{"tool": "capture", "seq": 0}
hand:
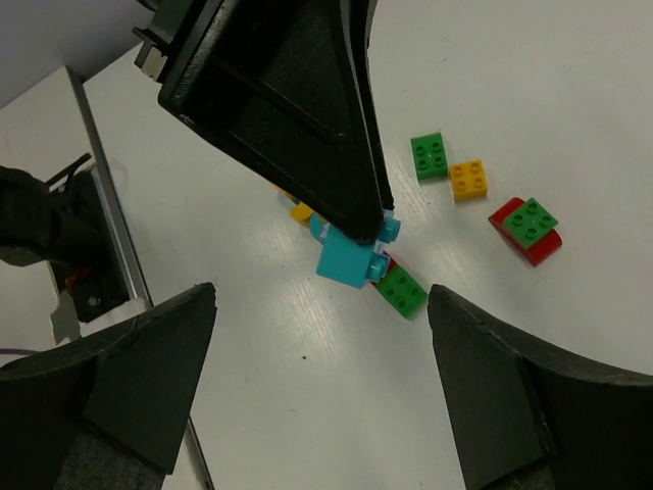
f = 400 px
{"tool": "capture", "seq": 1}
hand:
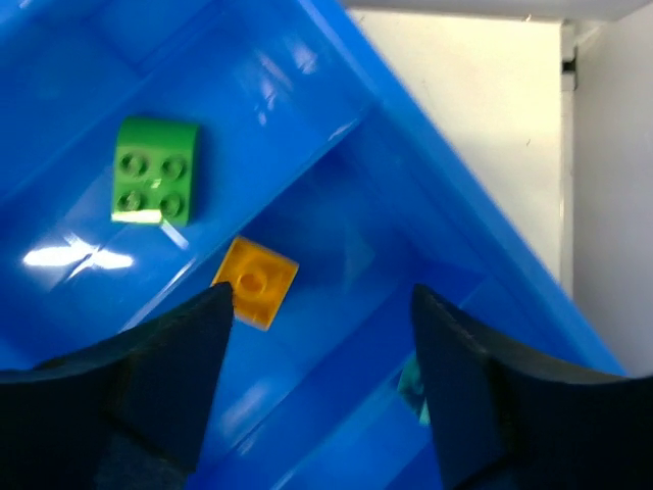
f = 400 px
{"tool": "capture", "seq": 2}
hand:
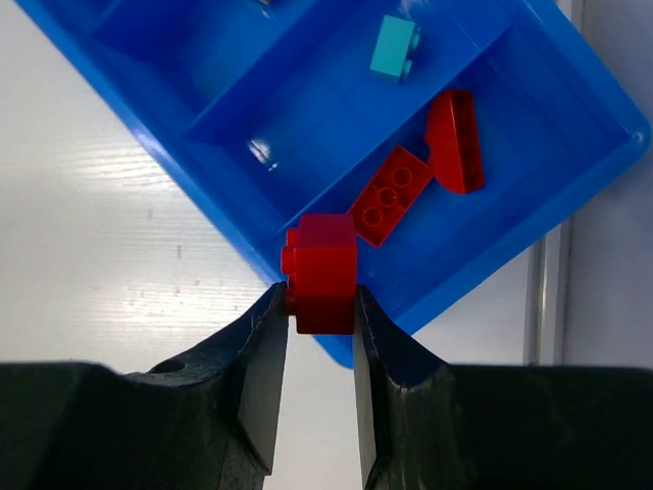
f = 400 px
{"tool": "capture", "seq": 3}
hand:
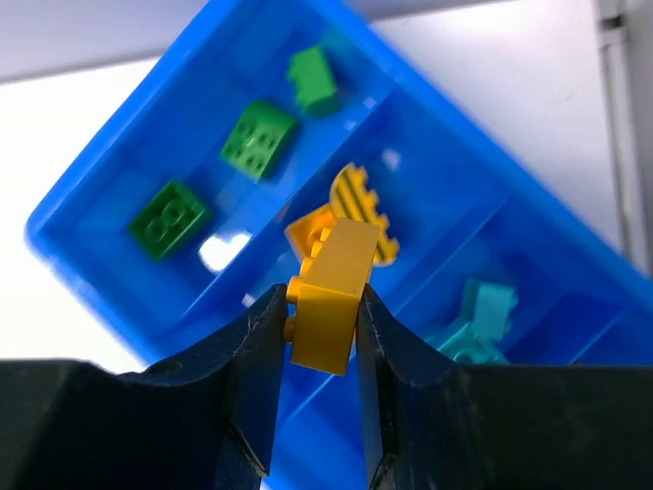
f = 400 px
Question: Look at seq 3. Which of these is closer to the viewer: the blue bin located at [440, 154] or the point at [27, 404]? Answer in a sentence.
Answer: The nearer one is the point at [27, 404].

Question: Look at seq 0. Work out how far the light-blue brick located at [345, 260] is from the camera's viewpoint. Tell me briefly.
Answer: Maybe 5.9 inches.

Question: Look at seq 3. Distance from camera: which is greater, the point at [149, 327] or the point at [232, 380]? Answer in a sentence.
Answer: The point at [149, 327] is farther.

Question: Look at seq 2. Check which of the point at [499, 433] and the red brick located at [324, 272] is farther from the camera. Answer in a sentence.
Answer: That would be the red brick located at [324, 272].

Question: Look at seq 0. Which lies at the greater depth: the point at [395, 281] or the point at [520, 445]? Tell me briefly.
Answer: The point at [395, 281], I'd say.

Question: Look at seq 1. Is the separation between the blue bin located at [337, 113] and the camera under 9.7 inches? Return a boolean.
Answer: True

